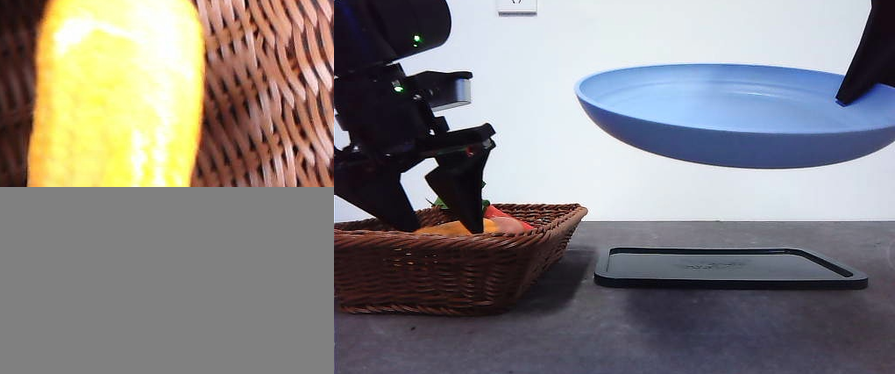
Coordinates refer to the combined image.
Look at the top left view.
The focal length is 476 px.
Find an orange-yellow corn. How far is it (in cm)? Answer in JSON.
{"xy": [115, 156], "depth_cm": 12.2}
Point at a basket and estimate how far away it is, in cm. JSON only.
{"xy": [325, 50], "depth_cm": 15.9}
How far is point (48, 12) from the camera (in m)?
0.131
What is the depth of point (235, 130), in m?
0.173
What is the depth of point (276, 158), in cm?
17.2
